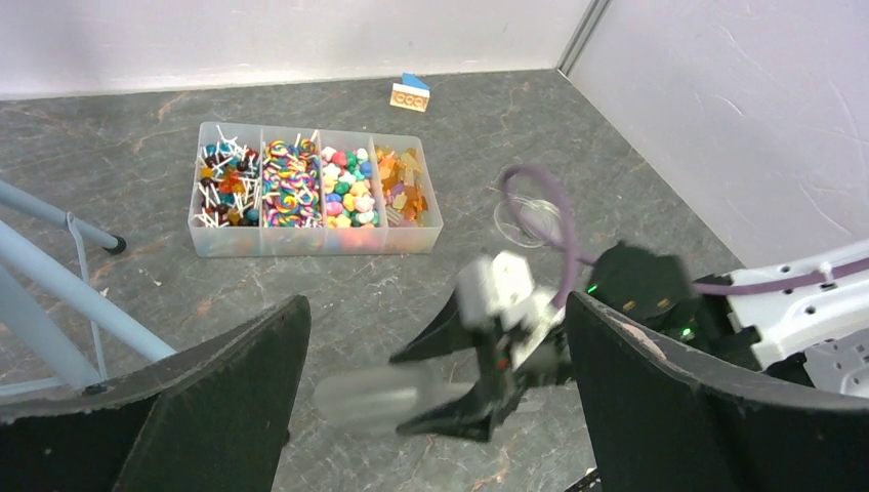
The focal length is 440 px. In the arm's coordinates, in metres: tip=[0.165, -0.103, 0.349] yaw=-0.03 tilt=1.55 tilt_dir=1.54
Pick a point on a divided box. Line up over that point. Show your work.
Divided box: at (406, 233)
Spot straight below the gripper: (341, 489)
Error right in the picture ≈ 0.038 m
Error up in the picture ≈ 0.276 m
Picture right, in the arm's axes = (cos(yaw), sin(yaw)) = (cos(-0.03), sin(-0.03)) = (1.000, -0.030)
Picture up, in the arm's axes = (-sin(yaw), cos(yaw)) = (0.030, 1.000)
Move = error right × picture right + error up × picture up = 0.038 × (1.000, -0.030) + 0.276 × (0.030, 1.000) = (0.046, 0.275) m
Target = tip + move = (0.165, -0.103) + (0.046, 0.275) = (0.211, 0.172) m
Distance to move = √(0.046² + 0.275²) = 0.279 m
Already lined up (within 0.02 m)? 0.279 ≥ 0.02, so no
